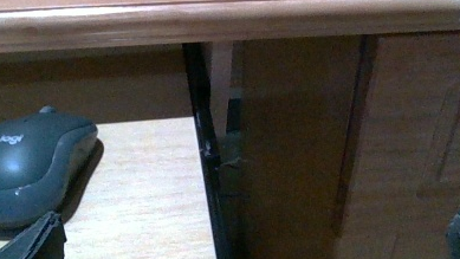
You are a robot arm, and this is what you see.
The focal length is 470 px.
Is the mouse at [19, 172] located on the left relative to the gripper in this image? (yes/no)
=> yes
How far is the mouse at [19, 172] in front of your fingers, counting only the gripper's forward direction? Measure in m.
=> 0.106 meters
